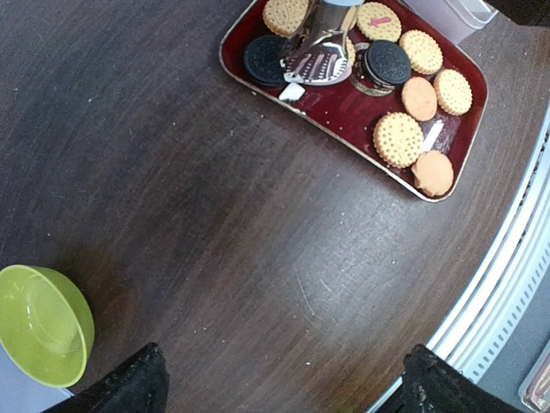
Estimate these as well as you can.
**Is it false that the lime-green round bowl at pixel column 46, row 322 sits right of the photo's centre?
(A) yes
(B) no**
A

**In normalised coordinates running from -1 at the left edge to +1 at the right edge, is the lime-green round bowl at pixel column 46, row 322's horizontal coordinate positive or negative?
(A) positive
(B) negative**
B

